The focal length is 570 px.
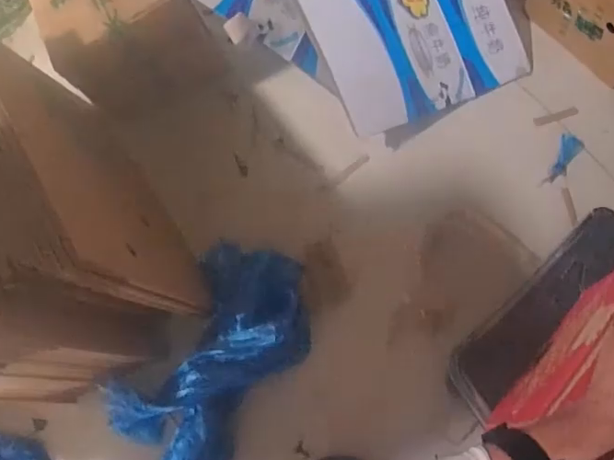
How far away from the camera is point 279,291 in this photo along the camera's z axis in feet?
2.63

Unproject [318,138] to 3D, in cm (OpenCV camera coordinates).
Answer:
(2.2, -14.7, 92.1)

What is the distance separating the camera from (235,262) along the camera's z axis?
2.833 feet

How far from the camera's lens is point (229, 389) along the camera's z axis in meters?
0.78

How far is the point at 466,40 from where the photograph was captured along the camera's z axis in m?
0.89

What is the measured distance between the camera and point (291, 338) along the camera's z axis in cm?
79.1

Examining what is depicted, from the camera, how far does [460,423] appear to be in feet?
2.55

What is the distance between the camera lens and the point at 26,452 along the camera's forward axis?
2.540 feet

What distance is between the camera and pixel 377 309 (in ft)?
2.73

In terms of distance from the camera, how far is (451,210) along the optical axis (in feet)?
2.85
